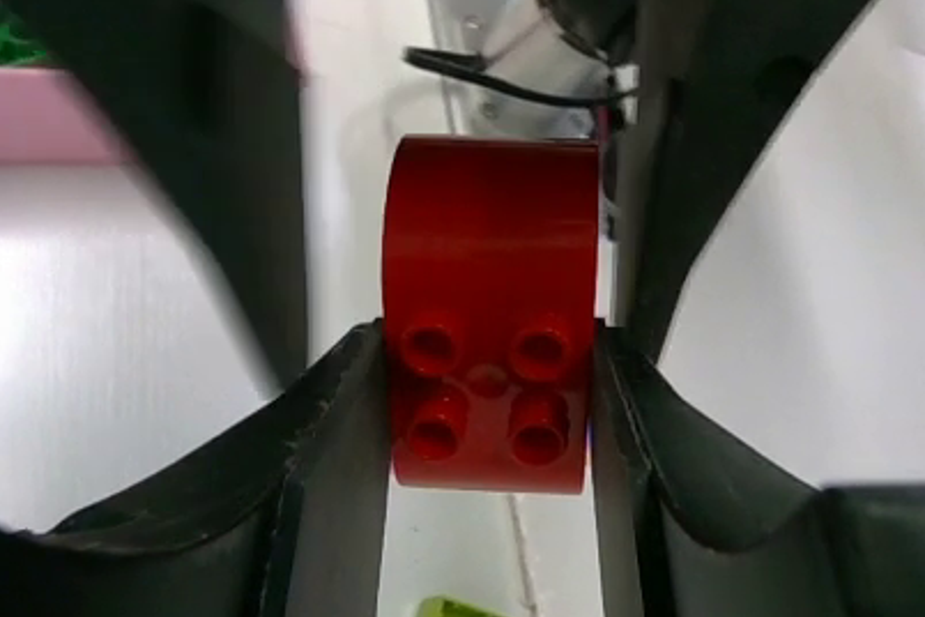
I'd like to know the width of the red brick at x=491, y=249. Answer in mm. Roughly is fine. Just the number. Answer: 32
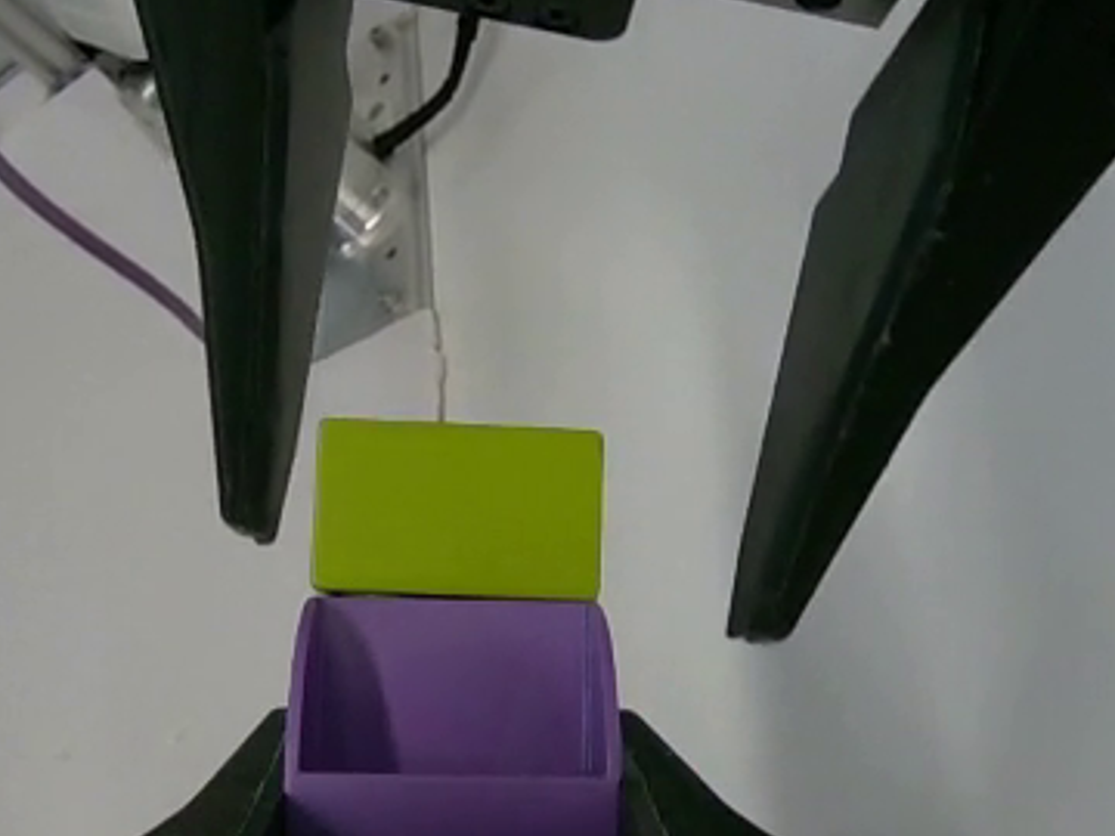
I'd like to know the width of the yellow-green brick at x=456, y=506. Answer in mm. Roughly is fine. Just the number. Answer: 19
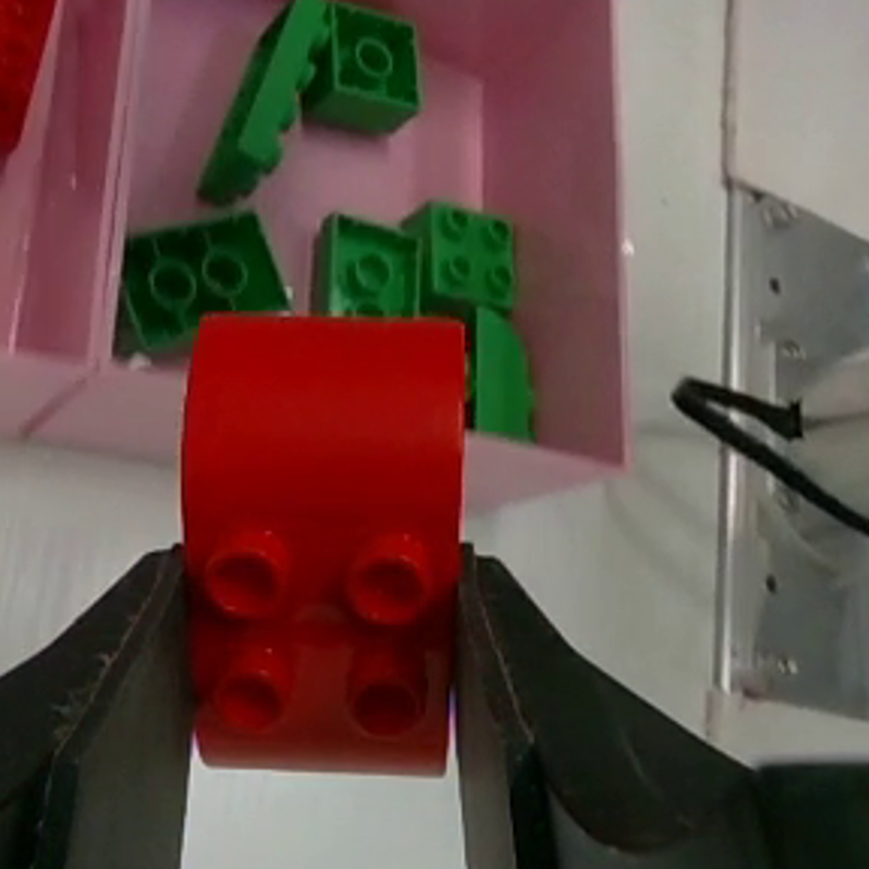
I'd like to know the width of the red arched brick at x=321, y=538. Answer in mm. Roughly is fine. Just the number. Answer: 32
